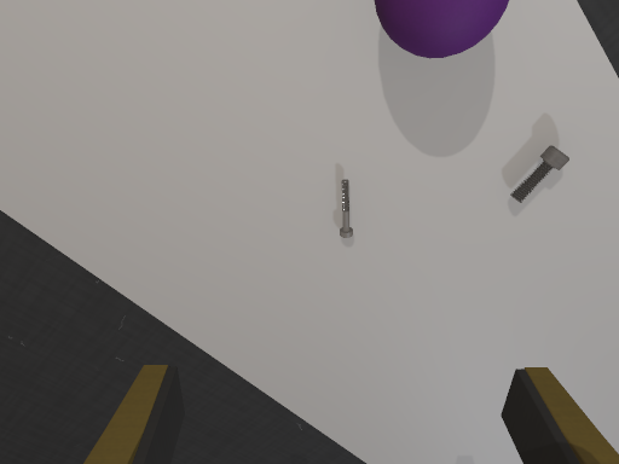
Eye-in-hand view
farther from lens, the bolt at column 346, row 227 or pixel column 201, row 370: pixel column 201, row 370
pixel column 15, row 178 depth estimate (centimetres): 18.0
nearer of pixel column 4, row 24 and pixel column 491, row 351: pixel column 4, row 24
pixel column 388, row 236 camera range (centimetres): 19.8
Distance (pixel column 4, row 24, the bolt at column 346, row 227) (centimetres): 14.4
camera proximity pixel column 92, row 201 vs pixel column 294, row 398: pixel column 92, row 201
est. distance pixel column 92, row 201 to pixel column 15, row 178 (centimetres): 3.0
